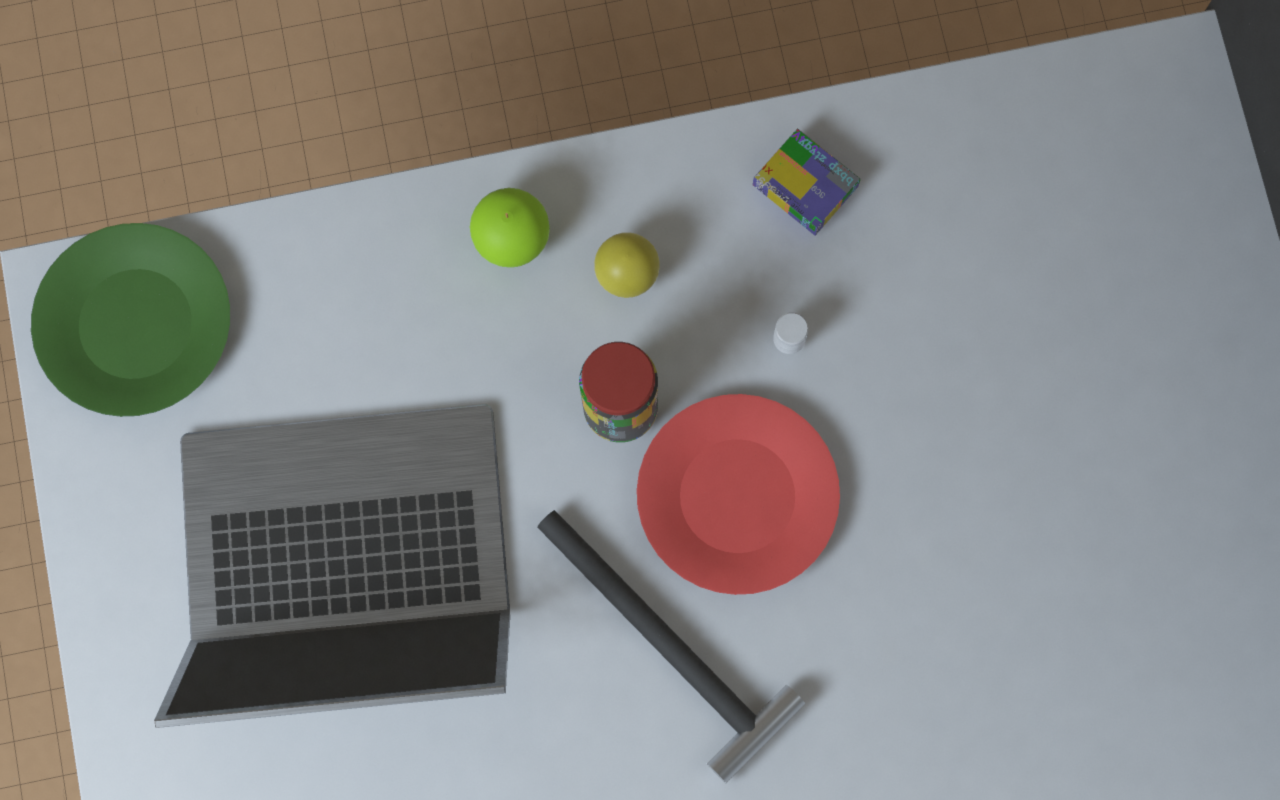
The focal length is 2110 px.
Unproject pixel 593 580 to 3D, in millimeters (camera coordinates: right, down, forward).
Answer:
(-46, 179, 2098)

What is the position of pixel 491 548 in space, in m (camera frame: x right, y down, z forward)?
(-0.149, 0.149, 2.114)

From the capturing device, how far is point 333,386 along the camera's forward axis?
7.095 feet

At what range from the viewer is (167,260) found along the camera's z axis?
218.2 centimetres

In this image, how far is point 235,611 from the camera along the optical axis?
2.10 m

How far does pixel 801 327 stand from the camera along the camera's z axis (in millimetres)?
2126

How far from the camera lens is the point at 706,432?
2.14 meters

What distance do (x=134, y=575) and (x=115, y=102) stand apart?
1.05m

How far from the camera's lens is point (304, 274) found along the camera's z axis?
7.178 feet

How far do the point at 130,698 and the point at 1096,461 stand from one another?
997 mm

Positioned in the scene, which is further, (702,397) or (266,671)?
(702,397)

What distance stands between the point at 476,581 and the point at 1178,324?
764mm

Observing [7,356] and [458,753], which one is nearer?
[458,753]

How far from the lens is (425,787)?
6.814 ft

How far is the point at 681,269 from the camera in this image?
2.19m

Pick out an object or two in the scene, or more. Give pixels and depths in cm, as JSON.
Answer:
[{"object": "hammer", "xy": [679, 655], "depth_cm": 207.7}, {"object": "plate", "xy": [738, 494], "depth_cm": 213.2}]

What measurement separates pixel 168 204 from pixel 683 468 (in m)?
1.11

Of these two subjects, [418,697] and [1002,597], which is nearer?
[418,697]
